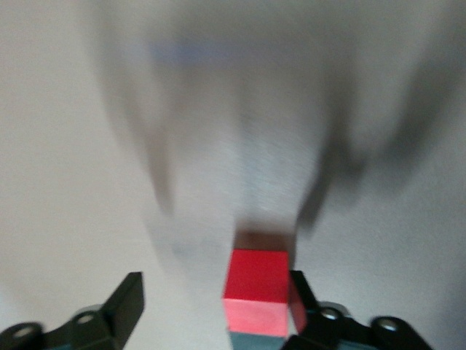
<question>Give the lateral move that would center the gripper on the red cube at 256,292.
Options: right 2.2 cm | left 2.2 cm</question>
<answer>right 2.2 cm</answer>
